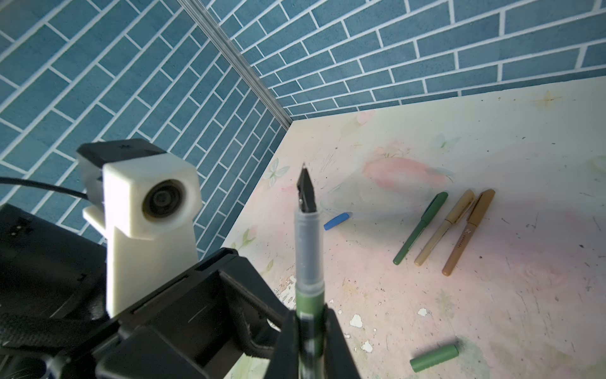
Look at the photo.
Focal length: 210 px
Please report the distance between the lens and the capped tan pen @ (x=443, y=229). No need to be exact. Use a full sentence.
The camera is separated from the capped tan pen @ (x=443, y=229) by 33 centimeters.
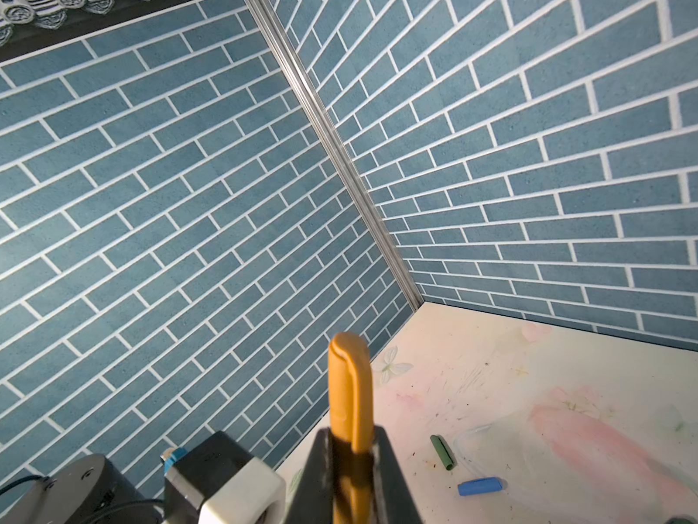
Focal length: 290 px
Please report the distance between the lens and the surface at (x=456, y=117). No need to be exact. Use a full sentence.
The camera is separated from the surface at (x=456, y=117) by 48 centimeters.
